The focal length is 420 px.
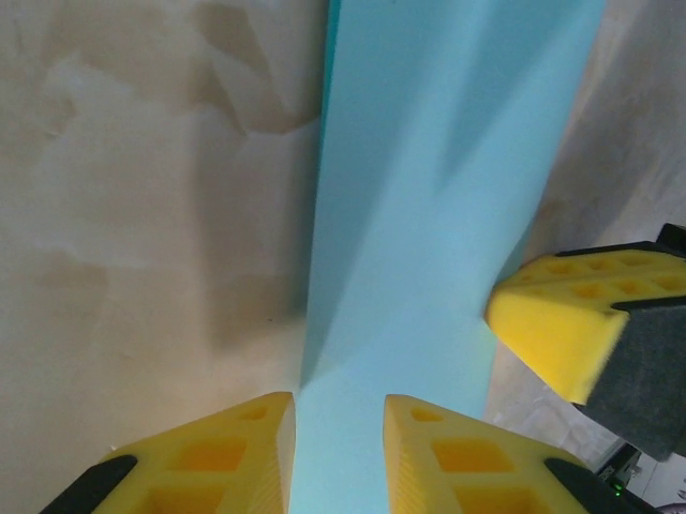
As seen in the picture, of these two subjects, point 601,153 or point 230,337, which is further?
point 601,153

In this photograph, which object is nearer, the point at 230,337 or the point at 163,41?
the point at 163,41

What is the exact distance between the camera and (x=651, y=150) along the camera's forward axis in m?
0.20

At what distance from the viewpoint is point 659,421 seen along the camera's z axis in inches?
4.95

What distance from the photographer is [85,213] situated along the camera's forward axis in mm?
65

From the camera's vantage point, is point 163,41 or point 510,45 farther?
point 510,45

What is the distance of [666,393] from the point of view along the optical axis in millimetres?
123

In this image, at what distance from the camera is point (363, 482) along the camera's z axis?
0.14 metres

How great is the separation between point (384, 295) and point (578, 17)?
10.3 cm

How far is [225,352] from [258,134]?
46 mm

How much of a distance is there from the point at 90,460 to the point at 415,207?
0.09 metres

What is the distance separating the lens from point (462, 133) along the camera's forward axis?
111 millimetres

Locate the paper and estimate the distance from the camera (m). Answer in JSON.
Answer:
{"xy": [429, 193], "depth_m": 0.111}

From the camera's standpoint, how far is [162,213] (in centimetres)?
7.2

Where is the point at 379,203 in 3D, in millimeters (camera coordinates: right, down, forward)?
(11, -14, 102)

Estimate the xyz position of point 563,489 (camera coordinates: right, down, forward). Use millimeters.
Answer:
(31, 32, 57)

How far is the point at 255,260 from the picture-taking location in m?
0.09
